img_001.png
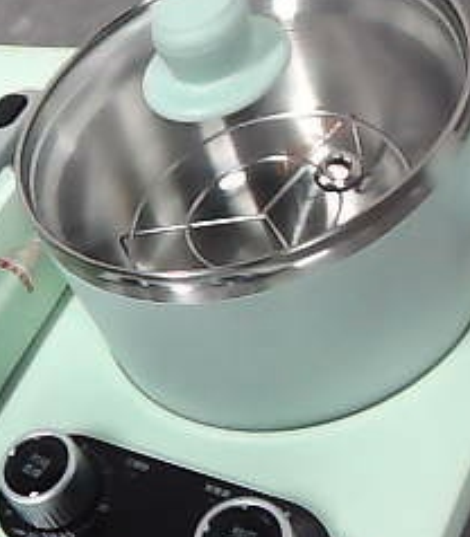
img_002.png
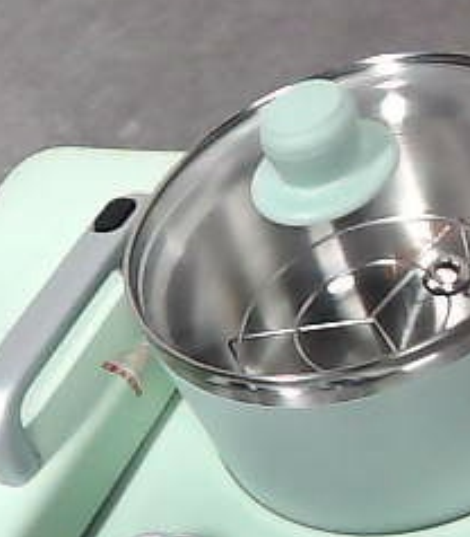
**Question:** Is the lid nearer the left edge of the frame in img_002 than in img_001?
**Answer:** no

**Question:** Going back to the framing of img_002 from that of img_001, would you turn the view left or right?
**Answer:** left

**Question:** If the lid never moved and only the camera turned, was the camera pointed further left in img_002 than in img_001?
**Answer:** yes

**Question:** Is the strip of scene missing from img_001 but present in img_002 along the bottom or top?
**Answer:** top

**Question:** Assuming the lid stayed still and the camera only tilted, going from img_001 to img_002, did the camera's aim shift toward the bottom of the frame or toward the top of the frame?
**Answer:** toward the top of the frame

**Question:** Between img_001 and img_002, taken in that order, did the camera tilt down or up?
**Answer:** up

